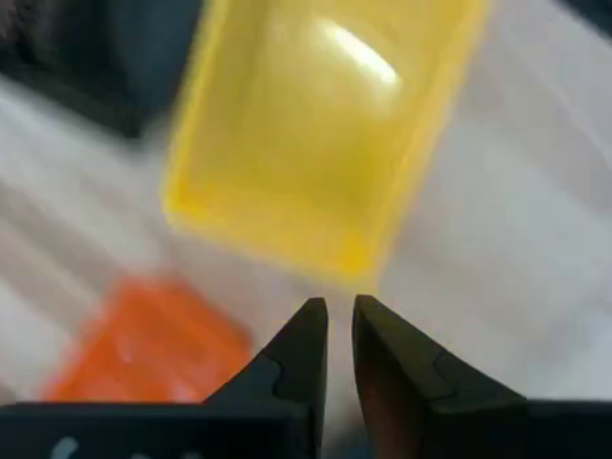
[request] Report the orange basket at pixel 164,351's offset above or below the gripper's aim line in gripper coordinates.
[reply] For the arm to point straight at the orange basket at pixel 164,351, its up/down shift in the gripper's own frame is 15.7 centimeters down.
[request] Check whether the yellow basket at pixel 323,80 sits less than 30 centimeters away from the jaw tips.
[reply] yes
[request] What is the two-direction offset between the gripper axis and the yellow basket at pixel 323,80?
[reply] Shift 0.3 centimeters to the right and 5.7 centimeters up.
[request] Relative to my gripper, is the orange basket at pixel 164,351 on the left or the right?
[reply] For the orange basket at pixel 164,351, it's left.
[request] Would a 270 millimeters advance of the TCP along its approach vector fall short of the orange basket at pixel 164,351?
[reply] no
